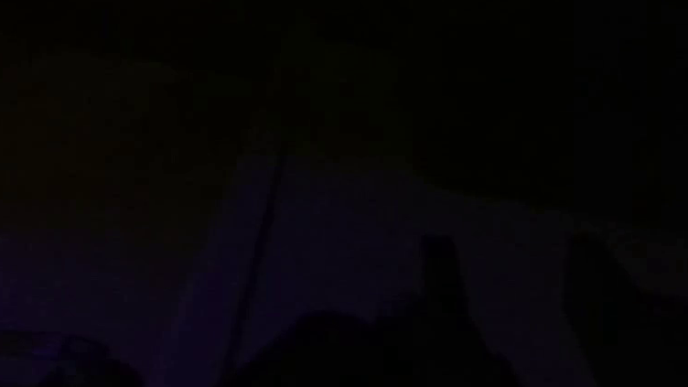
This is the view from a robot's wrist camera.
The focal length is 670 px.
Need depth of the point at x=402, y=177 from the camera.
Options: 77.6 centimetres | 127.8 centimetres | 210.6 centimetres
77.6 centimetres
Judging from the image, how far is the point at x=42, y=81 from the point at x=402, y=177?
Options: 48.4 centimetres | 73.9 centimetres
73.9 centimetres
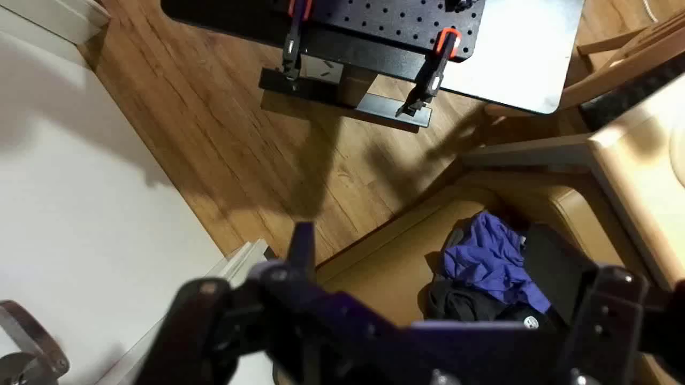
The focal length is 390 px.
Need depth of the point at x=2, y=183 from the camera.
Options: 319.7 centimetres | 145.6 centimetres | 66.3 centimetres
66.3 centimetres
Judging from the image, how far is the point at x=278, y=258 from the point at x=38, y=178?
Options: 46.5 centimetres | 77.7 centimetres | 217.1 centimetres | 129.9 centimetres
77.7 centimetres
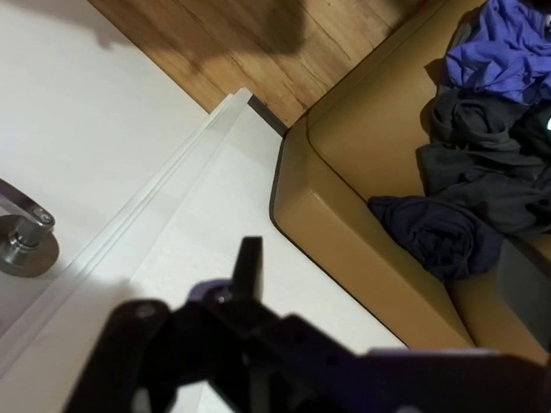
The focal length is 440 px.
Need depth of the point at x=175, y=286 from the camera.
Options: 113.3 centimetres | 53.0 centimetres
53.0 centimetres
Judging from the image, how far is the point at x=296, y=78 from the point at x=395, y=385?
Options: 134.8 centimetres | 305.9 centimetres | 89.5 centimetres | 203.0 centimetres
134.8 centimetres
